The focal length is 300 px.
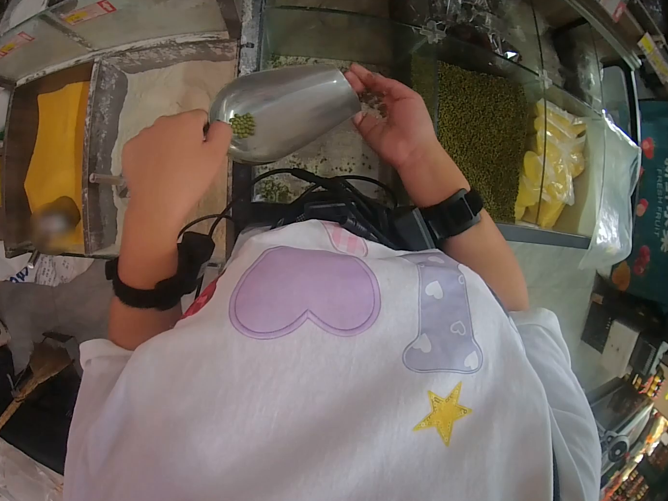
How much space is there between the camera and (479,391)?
5.60 inches

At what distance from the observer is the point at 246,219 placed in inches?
17.11

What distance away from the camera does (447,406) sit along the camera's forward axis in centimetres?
13.6

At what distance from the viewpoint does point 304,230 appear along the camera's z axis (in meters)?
0.219

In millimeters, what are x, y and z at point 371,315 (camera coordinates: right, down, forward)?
(21, 35, 159)

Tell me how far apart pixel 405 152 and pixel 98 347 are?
368 mm

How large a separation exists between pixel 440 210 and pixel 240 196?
285mm

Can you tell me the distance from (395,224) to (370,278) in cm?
12.1

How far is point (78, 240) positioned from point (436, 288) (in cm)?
62.5

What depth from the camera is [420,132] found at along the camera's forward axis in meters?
0.276

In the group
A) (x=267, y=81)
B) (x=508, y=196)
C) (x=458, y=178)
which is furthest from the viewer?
(x=508, y=196)

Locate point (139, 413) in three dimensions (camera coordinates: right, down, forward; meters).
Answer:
(-0.102, 0.091, 0.119)

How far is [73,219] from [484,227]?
69.2 cm

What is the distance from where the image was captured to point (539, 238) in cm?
77.8

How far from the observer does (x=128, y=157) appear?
189 mm

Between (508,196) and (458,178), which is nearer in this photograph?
(458,178)

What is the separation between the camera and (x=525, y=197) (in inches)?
23.94

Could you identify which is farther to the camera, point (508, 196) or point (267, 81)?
point (508, 196)

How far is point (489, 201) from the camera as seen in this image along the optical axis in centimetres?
58.3

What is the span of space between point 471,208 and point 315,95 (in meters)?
0.190

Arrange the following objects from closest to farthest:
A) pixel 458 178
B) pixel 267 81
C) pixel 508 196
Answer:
pixel 267 81 → pixel 458 178 → pixel 508 196

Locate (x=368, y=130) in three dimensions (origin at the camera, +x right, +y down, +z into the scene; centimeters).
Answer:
(4.1, -13.0, 30.7)
